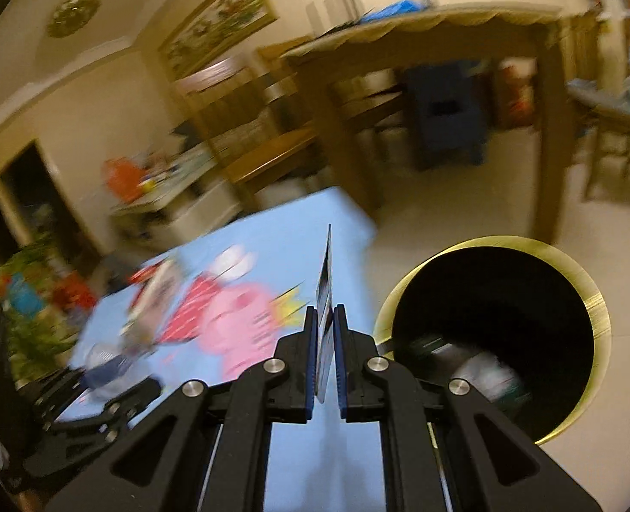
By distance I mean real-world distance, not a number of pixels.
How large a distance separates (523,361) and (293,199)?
1.459 metres

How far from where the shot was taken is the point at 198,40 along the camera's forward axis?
81.45 inches

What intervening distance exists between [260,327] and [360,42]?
2.389ft

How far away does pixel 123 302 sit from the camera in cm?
45.5

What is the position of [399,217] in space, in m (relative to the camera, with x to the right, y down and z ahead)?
(0.375, -0.172, 1.125)

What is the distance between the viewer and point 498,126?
54.81 inches

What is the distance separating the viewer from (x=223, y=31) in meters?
1.917

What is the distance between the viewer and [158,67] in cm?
252.9

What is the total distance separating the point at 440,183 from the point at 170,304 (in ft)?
4.170

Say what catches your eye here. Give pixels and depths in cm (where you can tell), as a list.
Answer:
- bin (495,335): 32.1 cm
- thin flat card (327,288)

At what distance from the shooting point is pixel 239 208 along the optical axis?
170.8 cm

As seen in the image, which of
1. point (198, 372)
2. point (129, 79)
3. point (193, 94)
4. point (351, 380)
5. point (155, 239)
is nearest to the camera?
point (351, 380)

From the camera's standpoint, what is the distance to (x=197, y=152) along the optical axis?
233.8 centimetres

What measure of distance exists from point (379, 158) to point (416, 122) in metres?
0.453

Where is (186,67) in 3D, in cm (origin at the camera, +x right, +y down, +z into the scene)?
(-165.4, -236.1, 240.2)

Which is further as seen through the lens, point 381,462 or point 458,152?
point 458,152

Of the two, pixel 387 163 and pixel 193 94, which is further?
pixel 387 163

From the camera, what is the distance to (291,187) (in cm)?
173.1
